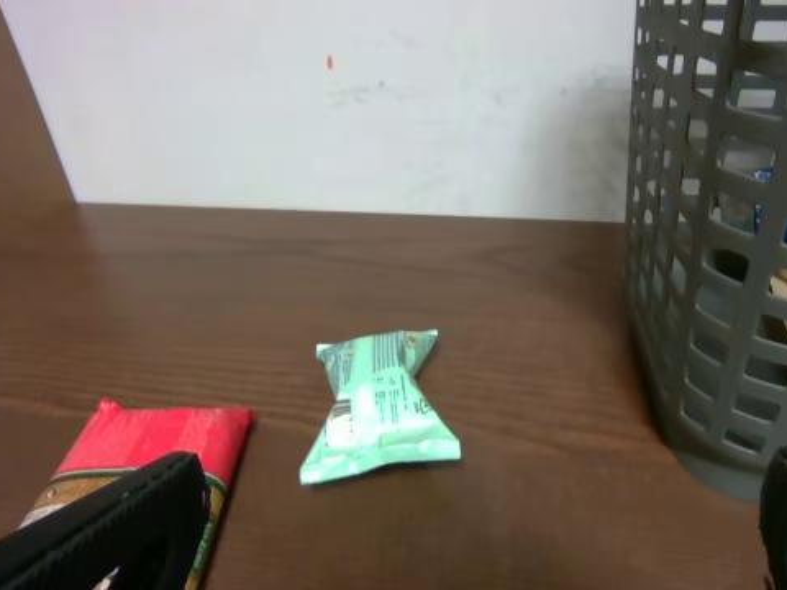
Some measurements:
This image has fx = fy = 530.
Only counting the approach direction, the red packet located at (x=128, y=436) is forward of the fingertip plane by 0.161 m.
Only counting the approach direction, the mint-green packet located at (x=382, y=428) is forward of the fingertip plane by 0.164 m.
